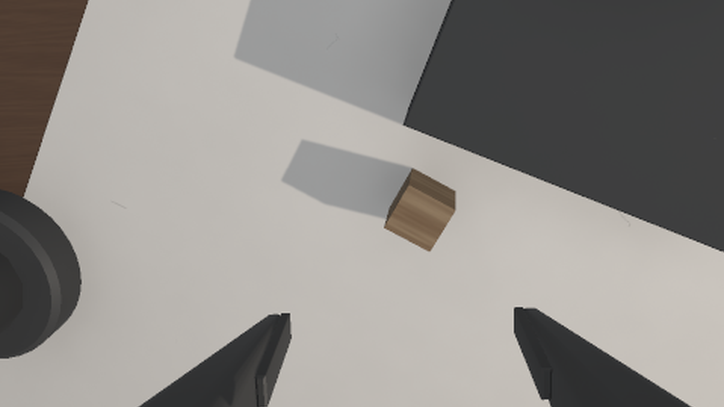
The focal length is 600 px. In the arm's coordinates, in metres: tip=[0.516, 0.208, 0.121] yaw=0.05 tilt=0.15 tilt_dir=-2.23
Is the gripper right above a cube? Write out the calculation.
Cube: at (420, 209)
Spot straight below the gripper: (427, 153)
Error right in the image: about -0.002 m
Error up in the image: about -0.018 m
Image right, in the arm's axes = (cos(yaw), sin(yaw)) = (cos(0.05), sin(0.05)) = (0.999, 0.050)
Image up, in the arm's axes = (-sin(yaw), cos(yaw)) = (-0.050, 0.999)
Move = error right * image right + error up * image up = -0.002 * (0.999, 0.050) + (-0.018) * (-0.050, 0.999) = (-0.001, -0.018) m
Target = tip + move = (0.516, 0.208) + (-0.001, -0.018) = (0.515, 0.190) m
Length of the move = sqrt((-0.001)^2 + (-0.018)^2) = 0.018 m
Lined up (within 0.02 m)? 0.018 < 0.02, so yes
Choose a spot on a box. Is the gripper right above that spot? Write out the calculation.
Box: at (671, 43)
Spot straight below the gripper: (427, 153)
Error right in the image: about 0.093 m
Error up in the image: about 0.054 m
Image right, in the arm's axes = (cos(yaw), sin(yaw)) = (cos(0.05), sin(0.05)) = (0.999, 0.050)
Image up, in the arm's axes = (-sin(yaw), cos(yaw)) = (-0.050, 0.999)
Move = error right * image right + error up * image up = 0.093 * (0.999, 0.050) + 0.054 * (-0.050, 0.999) = (0.090, 0.059) m
Target = tip + move = (0.516, 0.208) + (0.090, 0.059) = (0.606, 0.267) m
Length of the move = sqrt(0.090^2 + 0.059^2) = 0.108 m
Lined up (within 0.02 m)? 0.108 >= 0.02, so no
